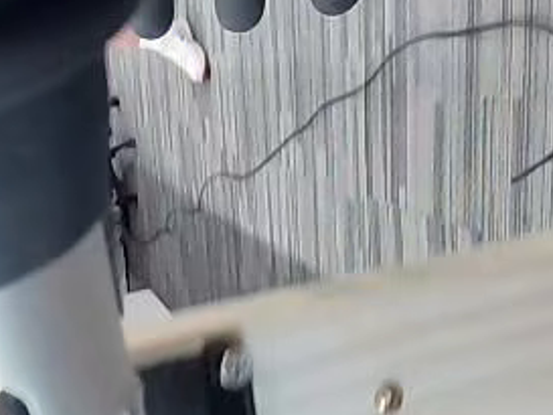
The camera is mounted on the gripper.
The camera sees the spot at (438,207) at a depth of 119.7 cm.
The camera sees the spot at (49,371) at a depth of 7.6 cm.
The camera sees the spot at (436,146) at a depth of 116.9 cm.
